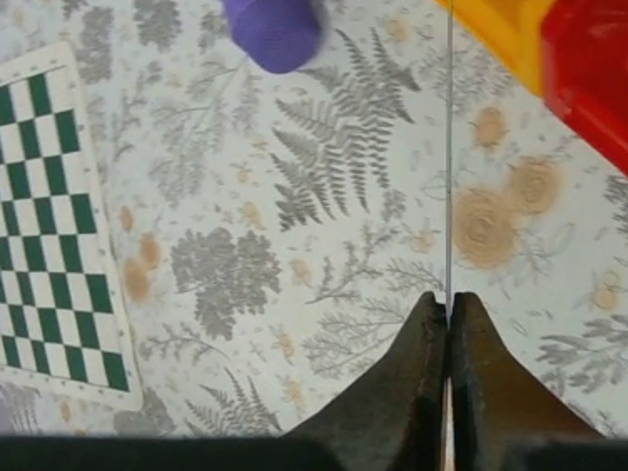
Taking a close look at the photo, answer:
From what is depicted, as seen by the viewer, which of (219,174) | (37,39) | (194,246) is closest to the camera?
(219,174)

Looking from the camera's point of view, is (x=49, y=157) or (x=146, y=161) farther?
(x=49, y=157)

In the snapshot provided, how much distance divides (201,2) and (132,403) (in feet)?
1.234

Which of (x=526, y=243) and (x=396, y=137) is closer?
(x=526, y=243)

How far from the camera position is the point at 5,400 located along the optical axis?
3.029ft

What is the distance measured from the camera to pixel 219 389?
23.75 inches

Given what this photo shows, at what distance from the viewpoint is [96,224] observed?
68.6 centimetres

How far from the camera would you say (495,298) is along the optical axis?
1.284 feet

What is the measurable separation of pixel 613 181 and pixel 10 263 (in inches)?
26.72

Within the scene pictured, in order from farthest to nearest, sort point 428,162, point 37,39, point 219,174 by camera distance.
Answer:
point 37,39 > point 219,174 > point 428,162

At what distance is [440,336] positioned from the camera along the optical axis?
0.113 metres

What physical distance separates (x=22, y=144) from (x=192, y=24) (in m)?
0.298

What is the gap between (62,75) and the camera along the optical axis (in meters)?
0.674

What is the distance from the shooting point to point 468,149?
0.384 m

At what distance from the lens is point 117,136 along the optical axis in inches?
24.97

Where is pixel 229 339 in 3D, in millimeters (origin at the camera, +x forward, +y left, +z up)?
(580, 61, -80)

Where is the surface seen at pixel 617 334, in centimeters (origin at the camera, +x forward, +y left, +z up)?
(34.1, -15.1, -5.0)

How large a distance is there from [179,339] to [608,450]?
0.613 metres

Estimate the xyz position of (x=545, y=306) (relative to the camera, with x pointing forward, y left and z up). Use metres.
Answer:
(0.369, -0.122, -0.038)

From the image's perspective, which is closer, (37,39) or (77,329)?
(37,39)

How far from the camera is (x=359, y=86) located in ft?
1.414

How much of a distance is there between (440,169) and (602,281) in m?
0.111

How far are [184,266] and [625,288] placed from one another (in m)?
0.366
